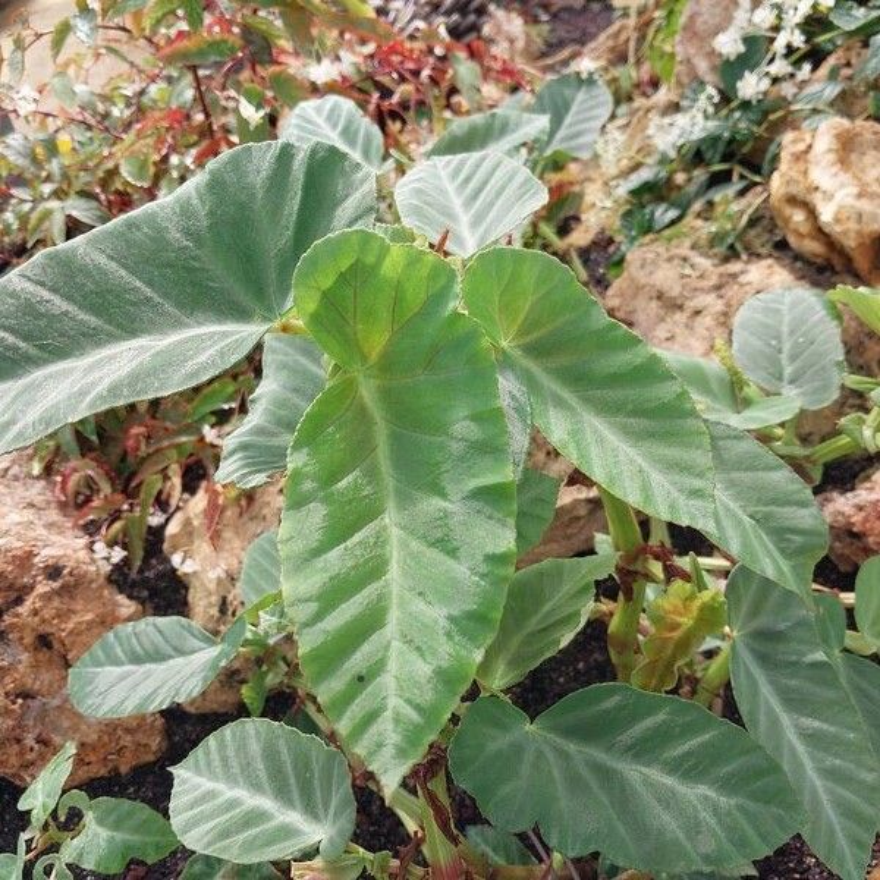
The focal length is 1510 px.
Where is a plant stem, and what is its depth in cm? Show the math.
Position in the image: (629, 594)
Endpoints: (619, 499), (627, 681)
Span in the image = √((627 − 619)² + (681 − 499)²) = 182 px
Actual span ≈ 8.7 cm
Distance = focal length × actual span / span in the image = 1510 × 8.7 / 182 = 72.2 cm
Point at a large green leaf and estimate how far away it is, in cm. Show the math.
Position in the image: (395, 500)
Endpoints: (395, 245), (395, 782)
Span in the image = 782 − 245 = 537 px
Actual span ≈ 19.5 cm
Distance = focal length × actual span / span in the image = 1510 × 19.5 / 537 = 54.8 cm
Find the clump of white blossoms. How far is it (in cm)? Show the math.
Position in the image: (685, 123)
Endpoints: (654, 145), (720, 96)
Span in the image = √((720 − 654)² + (145 − 96)²) = 82 px
Actual span ≈ 5.6 cm
Distance = focal length × actual span / span in the image = 1510 × 5.6 / 82 = 103.1 cm
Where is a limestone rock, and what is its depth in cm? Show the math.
Position in the image: (690, 294)
Endpoints: (605, 304), (810, 277)
Span in the image = √((810 − 605)² + (304 − 277)²) = 207 px
Actual span ≈ 12.8 cm
Distance = focal length × actual span / span in the image = 1510 × 12.8 / 207 = 93.4 cm
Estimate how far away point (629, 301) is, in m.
0.964
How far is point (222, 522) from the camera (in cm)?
91.2
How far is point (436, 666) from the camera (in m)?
0.518
